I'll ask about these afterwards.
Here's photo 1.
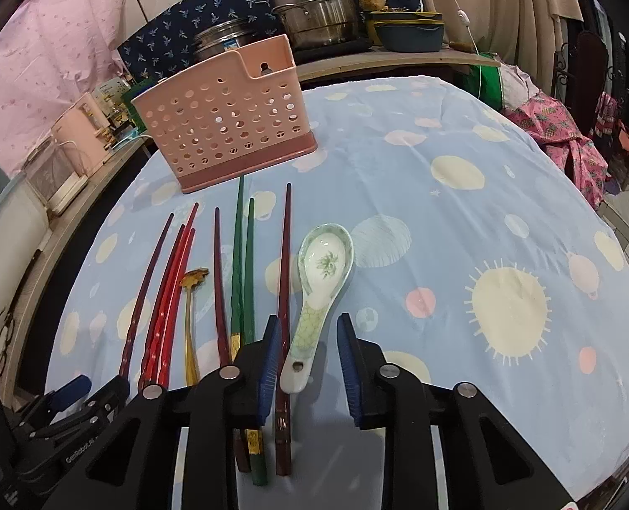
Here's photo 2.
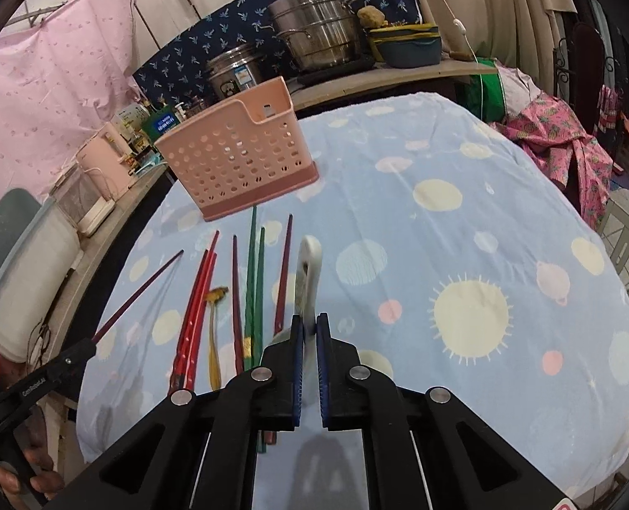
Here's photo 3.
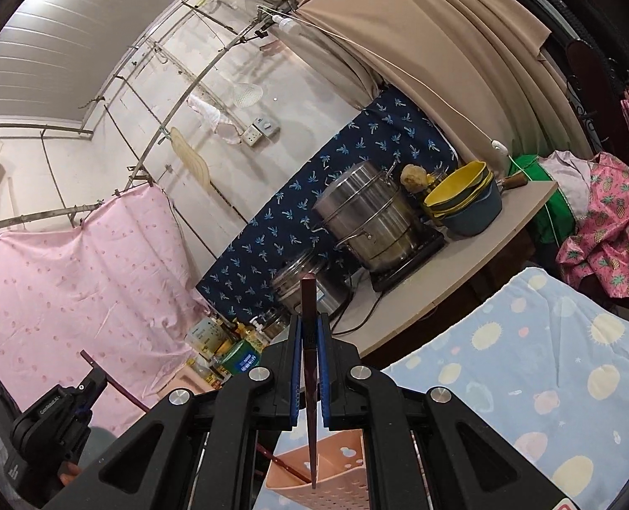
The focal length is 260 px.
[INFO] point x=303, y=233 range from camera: 117.2 centimetres
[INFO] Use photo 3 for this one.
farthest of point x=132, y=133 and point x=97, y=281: Point x=132, y=133
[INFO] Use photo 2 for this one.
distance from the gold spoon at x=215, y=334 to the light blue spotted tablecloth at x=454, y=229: 24.4 centimetres
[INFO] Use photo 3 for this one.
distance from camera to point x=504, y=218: 56.4 centimetres
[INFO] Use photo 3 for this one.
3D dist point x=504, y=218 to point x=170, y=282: 138.9 centimetres
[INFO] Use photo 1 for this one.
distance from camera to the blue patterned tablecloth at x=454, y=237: 16.6 centimetres
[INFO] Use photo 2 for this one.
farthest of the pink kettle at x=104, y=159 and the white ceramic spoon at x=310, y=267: The pink kettle
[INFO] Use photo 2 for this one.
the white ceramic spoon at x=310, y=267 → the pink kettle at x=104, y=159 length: 89.3 centimetres
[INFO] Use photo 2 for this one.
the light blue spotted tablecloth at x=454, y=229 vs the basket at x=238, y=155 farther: The basket
